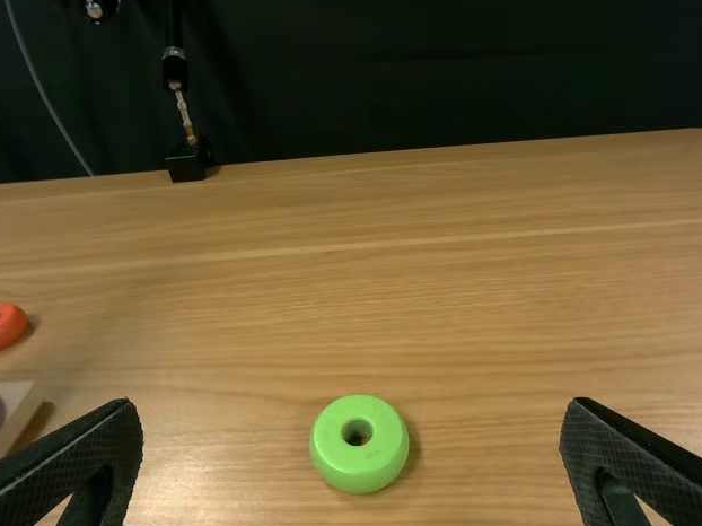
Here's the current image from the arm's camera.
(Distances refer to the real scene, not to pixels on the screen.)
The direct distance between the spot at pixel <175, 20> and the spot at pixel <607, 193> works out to 0.57 m.
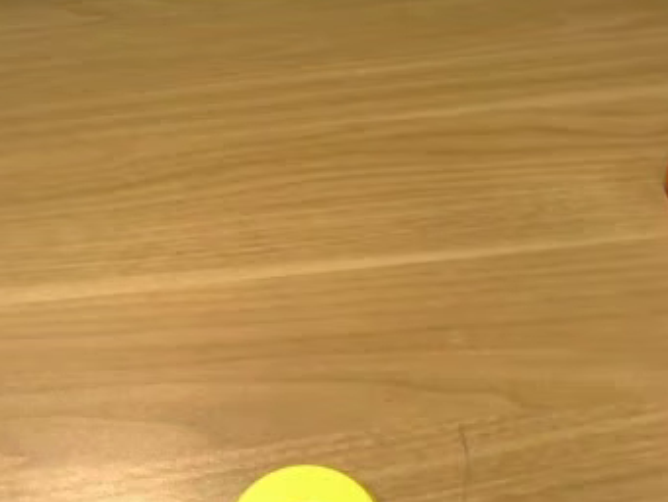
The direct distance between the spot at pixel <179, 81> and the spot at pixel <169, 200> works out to 0.11 m.
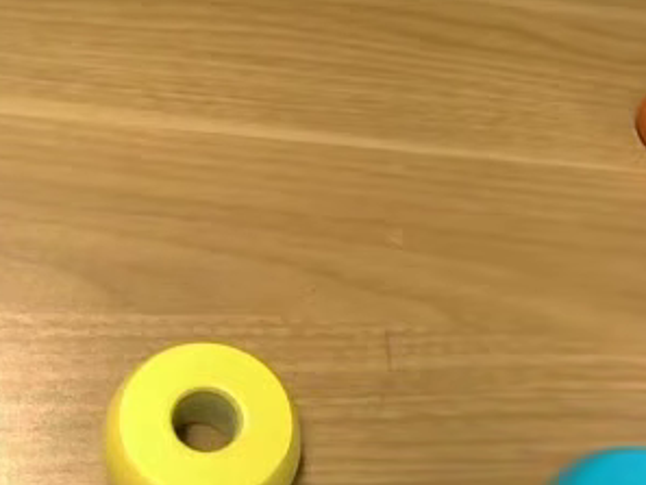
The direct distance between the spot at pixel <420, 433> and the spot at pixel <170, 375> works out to 0.07 m.
